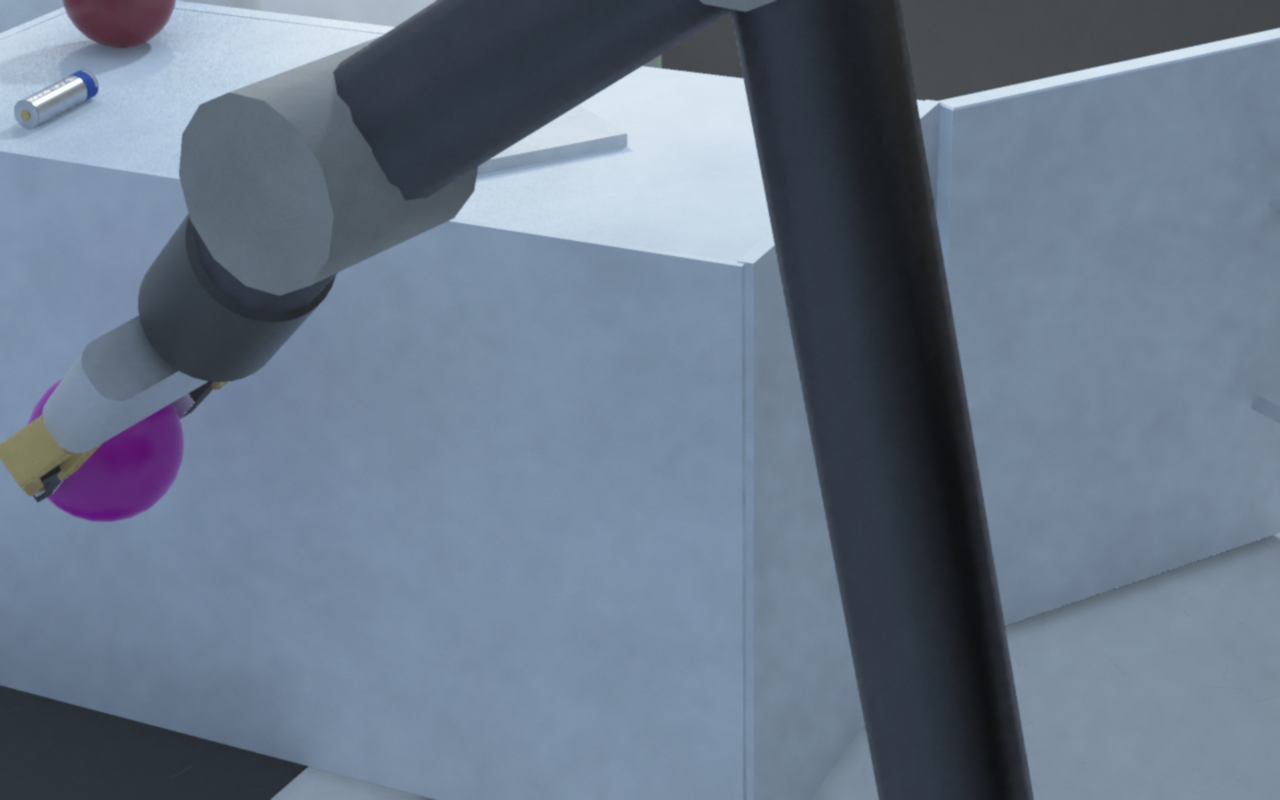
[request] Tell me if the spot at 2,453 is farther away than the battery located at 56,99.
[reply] no
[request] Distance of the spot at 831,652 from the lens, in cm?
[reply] around 115.3 centimeters
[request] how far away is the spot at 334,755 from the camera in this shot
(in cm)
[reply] around 118.4 centimeters
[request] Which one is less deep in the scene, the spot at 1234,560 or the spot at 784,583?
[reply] the spot at 784,583
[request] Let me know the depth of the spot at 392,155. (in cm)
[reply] around 79.0 centimeters
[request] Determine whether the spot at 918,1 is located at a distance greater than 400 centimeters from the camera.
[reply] no
